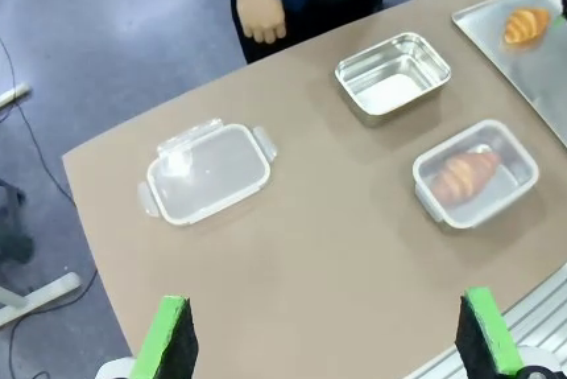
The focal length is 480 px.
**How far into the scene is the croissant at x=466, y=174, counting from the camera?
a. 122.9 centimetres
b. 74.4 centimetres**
b

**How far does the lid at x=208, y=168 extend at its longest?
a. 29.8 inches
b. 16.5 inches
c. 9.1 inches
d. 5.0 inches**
c

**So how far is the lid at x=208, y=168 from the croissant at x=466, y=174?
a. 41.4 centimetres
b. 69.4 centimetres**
a

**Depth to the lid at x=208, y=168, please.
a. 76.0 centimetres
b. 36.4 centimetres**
a

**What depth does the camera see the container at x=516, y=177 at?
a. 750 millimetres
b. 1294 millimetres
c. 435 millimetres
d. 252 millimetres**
a

